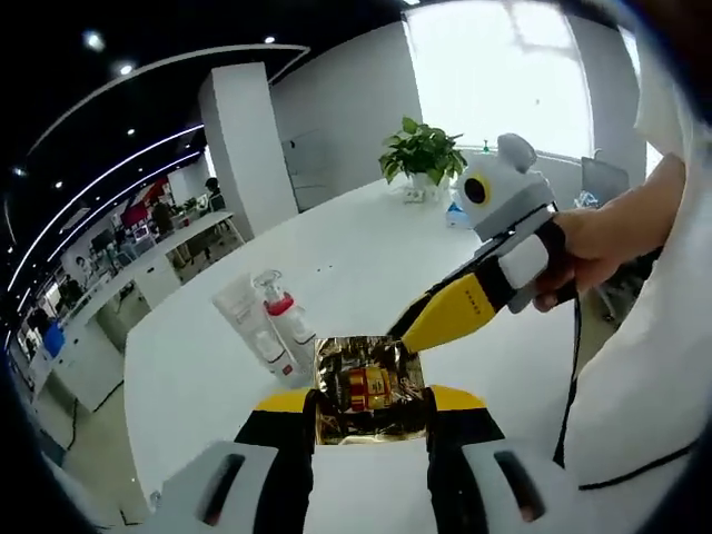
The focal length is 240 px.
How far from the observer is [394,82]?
1.770 m

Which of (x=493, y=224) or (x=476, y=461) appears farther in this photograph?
(x=493, y=224)

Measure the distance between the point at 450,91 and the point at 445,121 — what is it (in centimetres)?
33.4

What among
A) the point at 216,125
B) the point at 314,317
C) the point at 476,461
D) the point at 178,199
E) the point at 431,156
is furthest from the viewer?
the point at 178,199

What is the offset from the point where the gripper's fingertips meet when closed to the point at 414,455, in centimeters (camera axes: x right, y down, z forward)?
(5.9, 15.5, 9.5)

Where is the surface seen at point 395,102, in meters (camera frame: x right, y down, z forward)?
(0.301, -1.874, 1.919)

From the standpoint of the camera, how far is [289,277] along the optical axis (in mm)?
619

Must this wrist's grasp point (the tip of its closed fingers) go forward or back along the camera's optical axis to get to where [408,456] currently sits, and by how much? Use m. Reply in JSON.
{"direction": "forward", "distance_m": 0.096}

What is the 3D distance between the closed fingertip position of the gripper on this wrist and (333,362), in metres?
0.018

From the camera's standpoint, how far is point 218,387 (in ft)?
1.123

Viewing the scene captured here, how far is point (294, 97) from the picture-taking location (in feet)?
8.142

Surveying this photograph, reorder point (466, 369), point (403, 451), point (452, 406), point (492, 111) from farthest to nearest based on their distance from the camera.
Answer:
point (492, 111) → point (466, 369) → point (403, 451) → point (452, 406)

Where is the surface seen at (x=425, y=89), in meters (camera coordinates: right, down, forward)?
(0.578, -1.893, 1.677)

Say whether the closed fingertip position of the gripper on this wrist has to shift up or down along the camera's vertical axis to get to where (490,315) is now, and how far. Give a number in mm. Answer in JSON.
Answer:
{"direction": "up", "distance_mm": 32}

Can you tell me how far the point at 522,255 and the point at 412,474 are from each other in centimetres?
25.4

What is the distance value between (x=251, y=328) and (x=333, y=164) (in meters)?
3.027

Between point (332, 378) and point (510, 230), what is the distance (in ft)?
0.558

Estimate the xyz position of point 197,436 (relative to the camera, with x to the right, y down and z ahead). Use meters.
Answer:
(-0.286, 0.261, 0.253)

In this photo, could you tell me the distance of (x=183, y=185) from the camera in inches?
168.50

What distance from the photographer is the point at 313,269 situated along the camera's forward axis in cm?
62.9

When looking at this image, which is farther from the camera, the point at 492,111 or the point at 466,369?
the point at 492,111

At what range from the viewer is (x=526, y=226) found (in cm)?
12.6

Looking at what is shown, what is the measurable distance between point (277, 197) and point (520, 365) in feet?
9.278

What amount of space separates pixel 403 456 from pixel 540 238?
265mm

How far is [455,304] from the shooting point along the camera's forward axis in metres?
0.114

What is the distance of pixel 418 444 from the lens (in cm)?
23.1

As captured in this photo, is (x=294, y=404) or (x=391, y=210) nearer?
(x=294, y=404)
